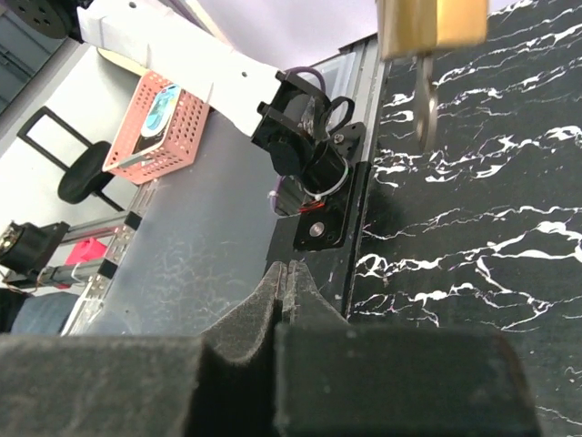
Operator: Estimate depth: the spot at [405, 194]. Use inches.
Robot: Close to 17.2 inches.
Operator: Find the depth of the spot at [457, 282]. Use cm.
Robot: 34.4 centimetres.
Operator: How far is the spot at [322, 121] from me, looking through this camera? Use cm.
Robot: Looks like 42.5 centimetres.
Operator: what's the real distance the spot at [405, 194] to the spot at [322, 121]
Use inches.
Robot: 4.8 inches or so.
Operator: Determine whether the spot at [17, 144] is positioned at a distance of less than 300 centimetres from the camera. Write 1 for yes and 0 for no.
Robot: 1
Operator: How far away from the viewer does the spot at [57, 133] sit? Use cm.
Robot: 196.8 centimetres, roughly.
